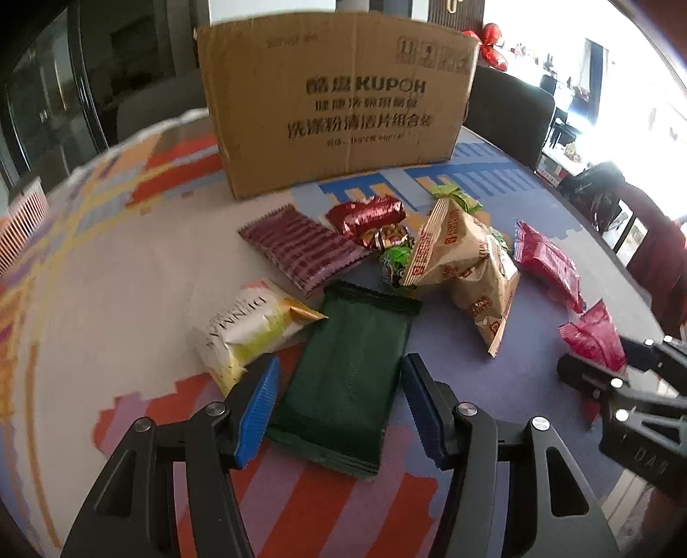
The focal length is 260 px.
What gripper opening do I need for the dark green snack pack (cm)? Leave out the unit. 4.5
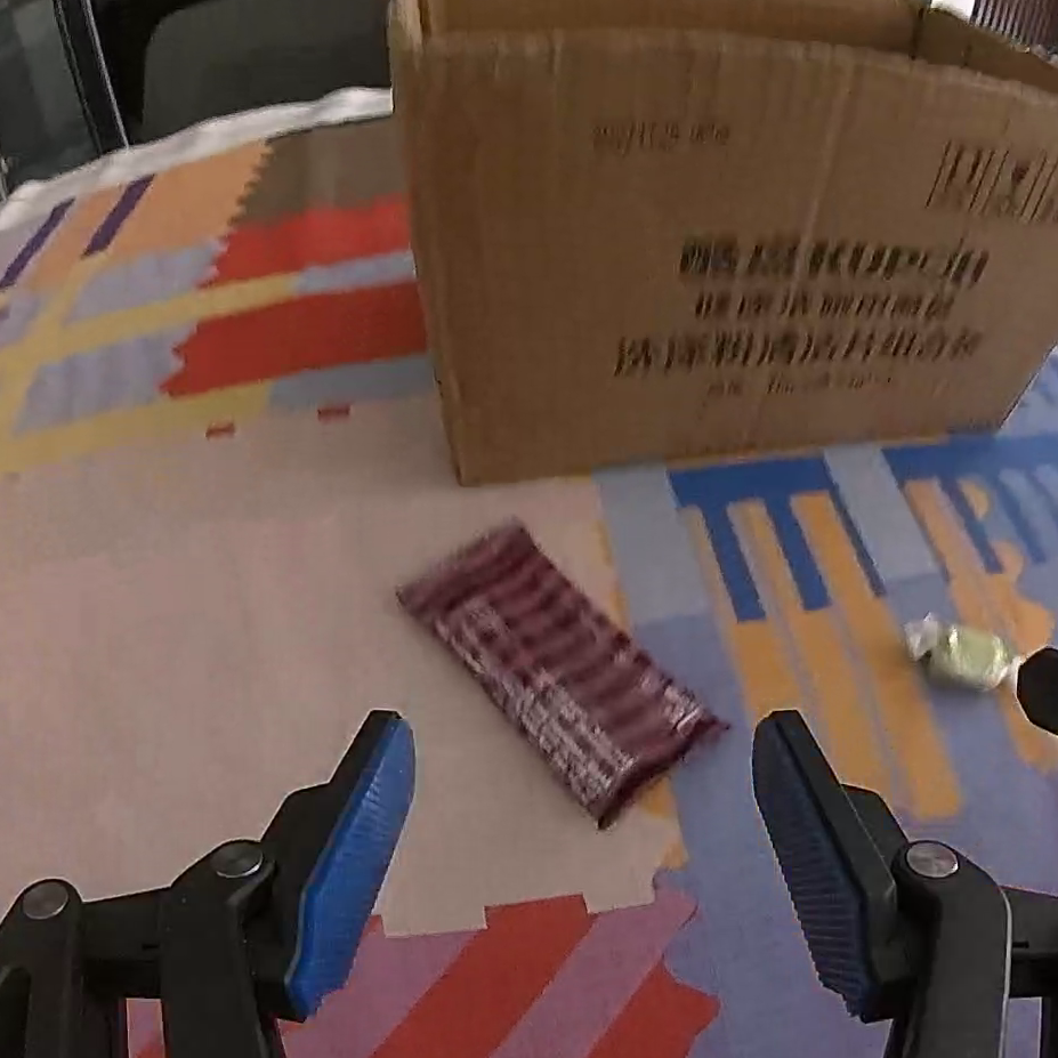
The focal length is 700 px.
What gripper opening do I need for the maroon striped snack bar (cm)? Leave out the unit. 4.0
